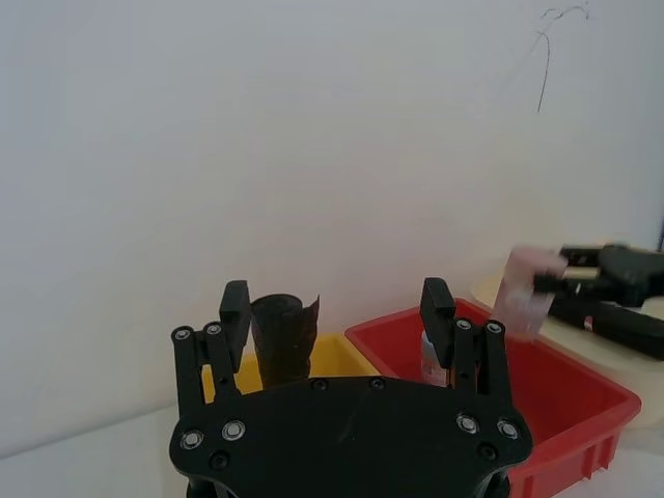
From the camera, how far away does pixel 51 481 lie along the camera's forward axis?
1.292 ft

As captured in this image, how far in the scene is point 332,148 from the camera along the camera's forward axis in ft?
1.627

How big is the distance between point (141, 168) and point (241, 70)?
0.480 ft

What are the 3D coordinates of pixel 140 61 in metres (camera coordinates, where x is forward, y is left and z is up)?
(0.391, 0.185, 0.185)

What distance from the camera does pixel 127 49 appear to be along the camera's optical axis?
384mm

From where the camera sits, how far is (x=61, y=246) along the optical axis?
0.407 m

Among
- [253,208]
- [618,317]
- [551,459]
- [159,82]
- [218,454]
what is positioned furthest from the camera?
[618,317]

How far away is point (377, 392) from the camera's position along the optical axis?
0.364ft

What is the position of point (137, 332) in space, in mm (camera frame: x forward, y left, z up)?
(460, 221, -89)

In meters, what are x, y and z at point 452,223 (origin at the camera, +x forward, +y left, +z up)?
(0.606, -0.178, 0.045)

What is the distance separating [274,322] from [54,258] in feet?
0.807

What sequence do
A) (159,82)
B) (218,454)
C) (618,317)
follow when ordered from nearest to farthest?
(218,454) → (159,82) → (618,317)

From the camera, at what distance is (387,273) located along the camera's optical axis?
1.904ft

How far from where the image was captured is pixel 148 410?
0.489 meters

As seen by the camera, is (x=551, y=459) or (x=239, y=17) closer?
(x=551, y=459)

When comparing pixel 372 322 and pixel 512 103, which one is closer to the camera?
pixel 372 322

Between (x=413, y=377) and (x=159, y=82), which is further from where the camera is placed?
(x=413, y=377)

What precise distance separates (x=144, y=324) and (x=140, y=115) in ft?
0.740

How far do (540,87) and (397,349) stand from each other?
441mm

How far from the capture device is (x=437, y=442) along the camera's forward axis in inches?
3.84

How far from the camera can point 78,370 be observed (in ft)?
1.462

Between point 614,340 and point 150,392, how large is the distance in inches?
23.58

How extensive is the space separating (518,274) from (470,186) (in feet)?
0.891
